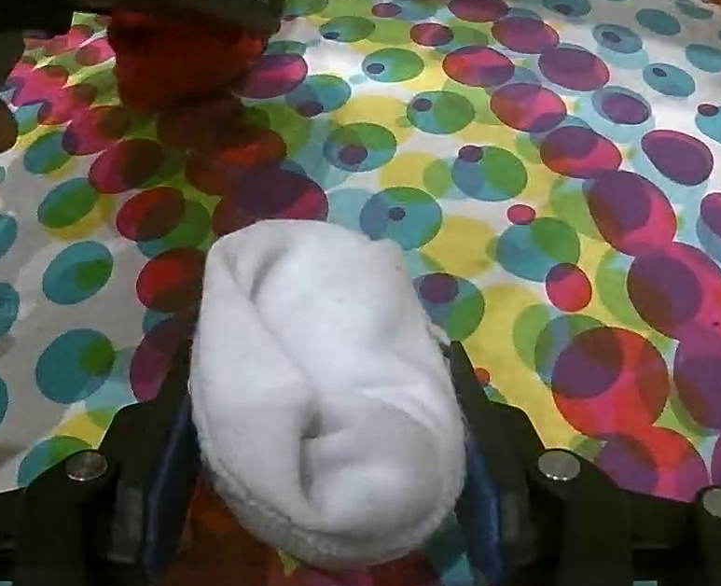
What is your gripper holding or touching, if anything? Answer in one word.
Sock
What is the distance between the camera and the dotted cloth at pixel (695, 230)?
0.159 m
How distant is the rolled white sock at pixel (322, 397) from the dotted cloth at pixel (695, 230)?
0.139 m
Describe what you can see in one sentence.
A rolled-up white sock sits between the black jaws of my gripper, above a white cloth covered in colourful overlapping dots, with a blurry red object near the top left.
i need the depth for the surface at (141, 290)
0.160 m
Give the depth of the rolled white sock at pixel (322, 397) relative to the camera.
0.083 m
